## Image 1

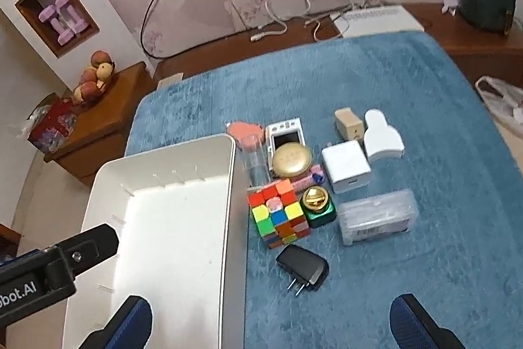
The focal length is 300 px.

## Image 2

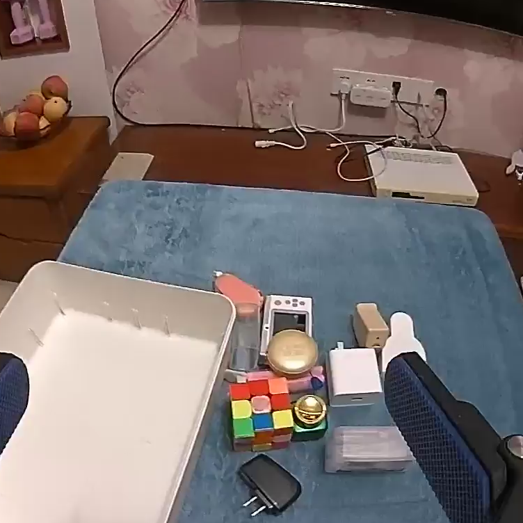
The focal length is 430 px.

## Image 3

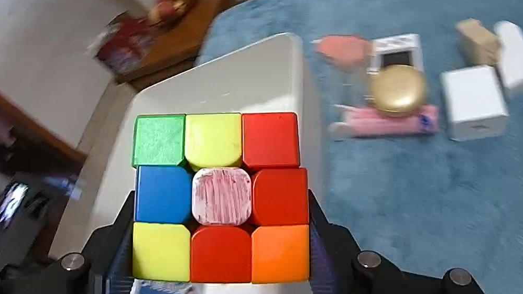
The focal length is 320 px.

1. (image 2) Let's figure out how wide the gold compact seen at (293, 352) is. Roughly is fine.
Approx. 52 mm.
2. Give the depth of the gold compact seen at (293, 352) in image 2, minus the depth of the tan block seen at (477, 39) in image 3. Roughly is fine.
194 mm.
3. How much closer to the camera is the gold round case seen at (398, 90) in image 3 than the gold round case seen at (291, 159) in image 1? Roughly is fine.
144 mm.
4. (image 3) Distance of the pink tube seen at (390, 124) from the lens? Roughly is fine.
Approx. 256 mm.
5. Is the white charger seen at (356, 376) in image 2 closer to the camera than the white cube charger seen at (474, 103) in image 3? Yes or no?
No.
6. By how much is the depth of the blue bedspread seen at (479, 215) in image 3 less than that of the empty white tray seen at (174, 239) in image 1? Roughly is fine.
249 mm.
